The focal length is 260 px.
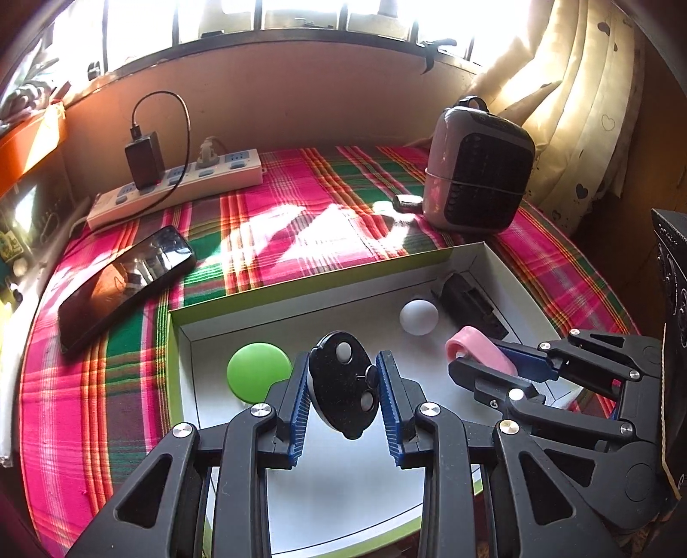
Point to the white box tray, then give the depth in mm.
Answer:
[493, 275], 195 mm

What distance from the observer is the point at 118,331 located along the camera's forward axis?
152 millimetres

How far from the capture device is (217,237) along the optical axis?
0.742ft

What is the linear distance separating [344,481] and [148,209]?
338 mm

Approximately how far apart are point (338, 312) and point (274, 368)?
0.234ft

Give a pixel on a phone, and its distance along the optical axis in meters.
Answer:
(125, 278), 0.173 meters

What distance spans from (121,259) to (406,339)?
0.868 feet

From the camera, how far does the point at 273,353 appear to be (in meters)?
0.128

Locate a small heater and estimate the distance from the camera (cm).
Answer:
[477, 167], 20.0 cm

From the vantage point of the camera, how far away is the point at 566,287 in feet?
0.764

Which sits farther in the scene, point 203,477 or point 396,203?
point 396,203

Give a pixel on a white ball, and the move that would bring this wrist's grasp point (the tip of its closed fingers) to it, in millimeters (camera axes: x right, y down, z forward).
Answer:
(419, 316), offset (49, -19, 34)

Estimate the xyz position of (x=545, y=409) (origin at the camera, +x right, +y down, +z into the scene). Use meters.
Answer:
(0.088, 0.051, 0.082)

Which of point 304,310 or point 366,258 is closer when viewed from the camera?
point 304,310

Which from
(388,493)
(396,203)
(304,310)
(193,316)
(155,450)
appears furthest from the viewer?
(396,203)

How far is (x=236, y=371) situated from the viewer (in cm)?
11.8

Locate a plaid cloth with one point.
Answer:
[301,205]

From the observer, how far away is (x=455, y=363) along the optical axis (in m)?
0.136

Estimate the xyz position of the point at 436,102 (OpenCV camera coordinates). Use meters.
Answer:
(0.181, -0.371, 0.398)

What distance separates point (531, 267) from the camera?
24.6 centimetres

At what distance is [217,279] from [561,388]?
29.1 cm

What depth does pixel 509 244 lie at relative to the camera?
10.52 inches
